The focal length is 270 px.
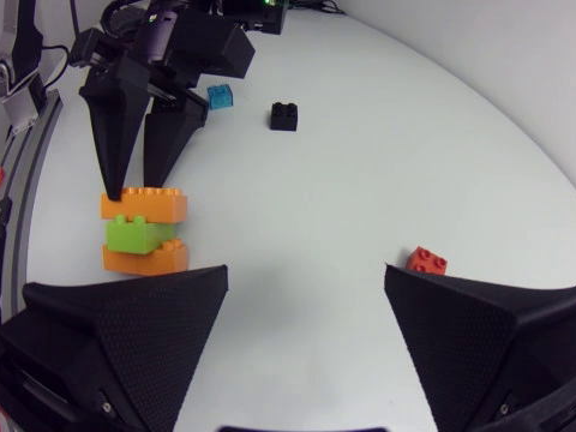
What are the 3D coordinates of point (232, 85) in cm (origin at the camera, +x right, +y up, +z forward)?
(-8.8, 19.6, 37.7)

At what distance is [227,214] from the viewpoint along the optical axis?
0.786 ft

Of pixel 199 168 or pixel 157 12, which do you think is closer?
pixel 157 12

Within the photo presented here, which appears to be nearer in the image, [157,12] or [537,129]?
[157,12]

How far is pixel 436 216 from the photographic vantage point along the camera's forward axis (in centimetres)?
25.6

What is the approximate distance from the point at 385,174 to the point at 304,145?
0.097 metres

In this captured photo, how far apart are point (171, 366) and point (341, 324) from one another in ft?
0.481

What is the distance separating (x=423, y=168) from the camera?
30.0cm

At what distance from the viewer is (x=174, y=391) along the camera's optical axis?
68mm

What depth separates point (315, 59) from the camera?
0.464m

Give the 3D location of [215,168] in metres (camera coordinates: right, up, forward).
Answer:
(-0.075, 0.048, 0.271)

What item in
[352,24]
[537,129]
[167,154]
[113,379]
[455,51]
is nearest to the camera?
[113,379]

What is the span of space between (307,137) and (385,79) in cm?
26.2

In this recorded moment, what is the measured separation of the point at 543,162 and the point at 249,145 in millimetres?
560

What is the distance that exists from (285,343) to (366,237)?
0.117m

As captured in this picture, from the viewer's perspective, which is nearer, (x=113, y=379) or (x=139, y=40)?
(x=113, y=379)

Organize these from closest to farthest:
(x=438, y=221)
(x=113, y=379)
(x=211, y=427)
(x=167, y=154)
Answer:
(x=113, y=379) < (x=211, y=427) < (x=167, y=154) < (x=438, y=221)

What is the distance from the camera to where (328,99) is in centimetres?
37.2

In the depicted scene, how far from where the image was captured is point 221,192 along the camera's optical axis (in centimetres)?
25.3

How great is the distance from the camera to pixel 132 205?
169 mm

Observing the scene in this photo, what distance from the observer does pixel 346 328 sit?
18.7 centimetres

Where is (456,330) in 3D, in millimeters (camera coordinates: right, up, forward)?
(43, -31, 57)

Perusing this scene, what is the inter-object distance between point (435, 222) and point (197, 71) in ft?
0.859
